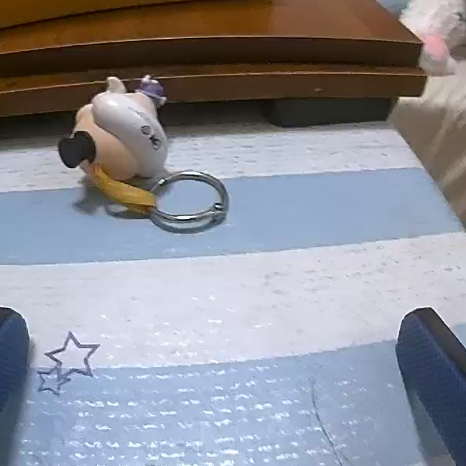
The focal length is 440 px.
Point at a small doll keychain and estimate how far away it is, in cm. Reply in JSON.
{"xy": [116, 143], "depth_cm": 14.4}
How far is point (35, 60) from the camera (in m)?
0.173
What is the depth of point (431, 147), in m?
0.503
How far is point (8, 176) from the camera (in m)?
0.167
